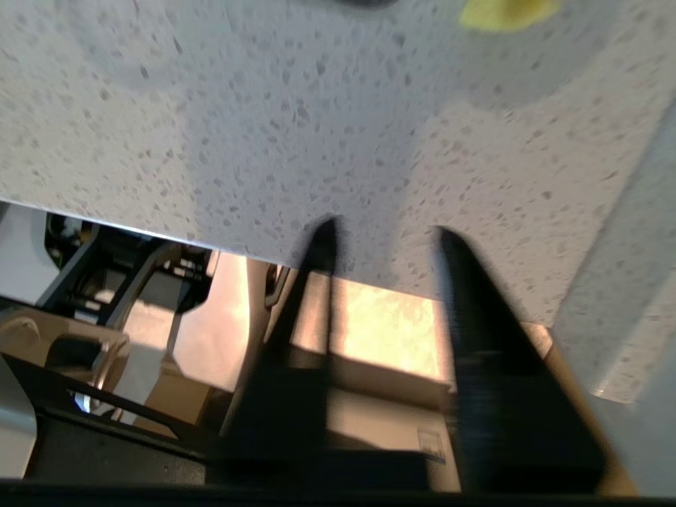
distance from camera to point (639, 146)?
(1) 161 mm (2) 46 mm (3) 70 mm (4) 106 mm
1
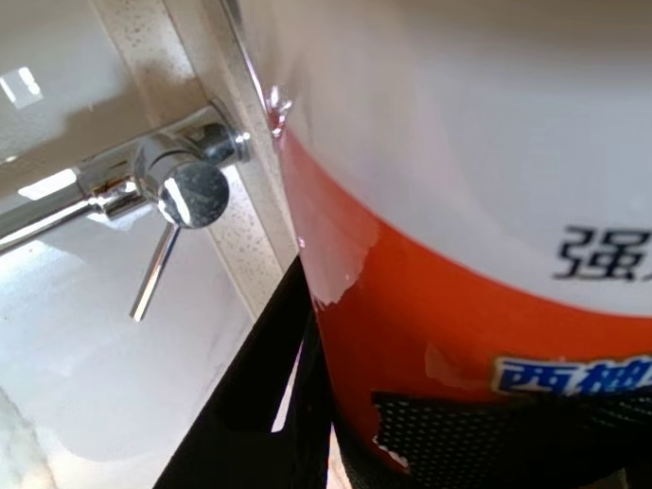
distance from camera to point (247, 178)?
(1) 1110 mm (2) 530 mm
2
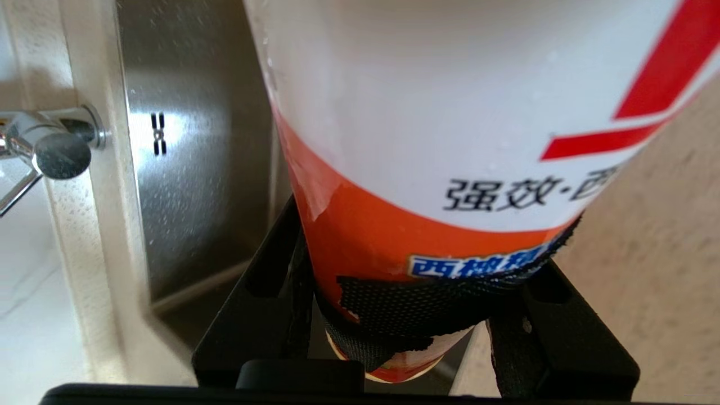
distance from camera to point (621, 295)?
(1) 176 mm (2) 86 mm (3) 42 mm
1
